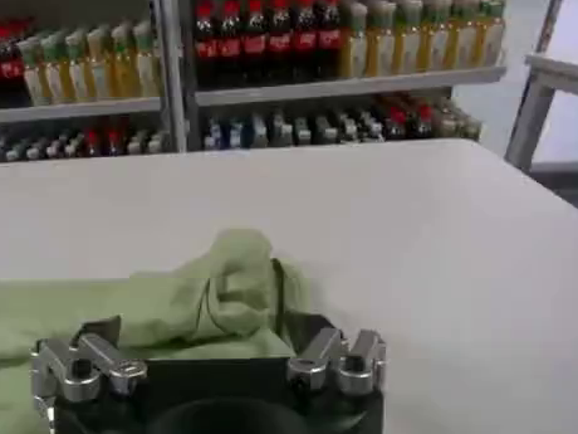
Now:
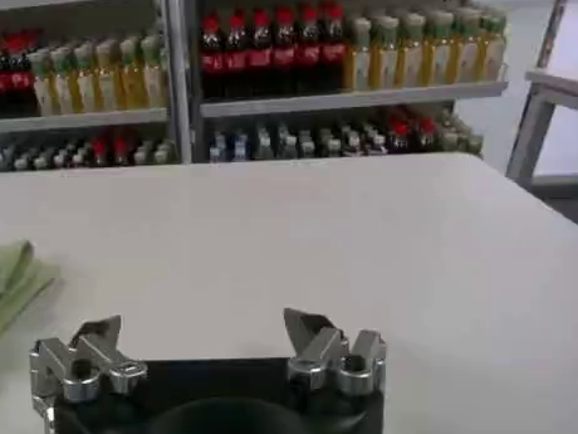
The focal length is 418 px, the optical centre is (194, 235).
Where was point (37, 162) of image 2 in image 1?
[29, 153]
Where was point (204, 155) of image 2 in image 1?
[199, 144]
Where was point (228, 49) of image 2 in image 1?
[222, 36]
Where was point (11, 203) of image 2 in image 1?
[0, 195]
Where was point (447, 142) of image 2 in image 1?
[445, 129]
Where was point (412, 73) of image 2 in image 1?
[410, 59]
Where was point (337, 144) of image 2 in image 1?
[333, 132]
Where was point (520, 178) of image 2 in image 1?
[520, 165]
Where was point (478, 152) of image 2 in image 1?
[476, 139]
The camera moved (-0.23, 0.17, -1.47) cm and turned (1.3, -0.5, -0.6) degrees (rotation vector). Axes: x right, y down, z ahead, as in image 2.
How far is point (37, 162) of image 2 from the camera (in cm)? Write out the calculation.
Same point in image 1: (29, 153)
Lens distortion: small
Without the rotation = (29, 153) rotated by (-1.3, 0.5, 0.6) degrees = (35, 161)
Parallax in x = 35 − 37 = -2 px, too small to triangulate
Depth ≈ 143.7 cm
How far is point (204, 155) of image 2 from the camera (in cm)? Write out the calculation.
Same point in image 1: (199, 144)
Lens distortion: small
Without the rotation = (199, 144) rotated by (-1.3, 0.5, 0.6) degrees = (204, 154)
Parallax in y = 154 − 155 = -1 px, too small to triangulate
Depth ≈ 135.5 cm
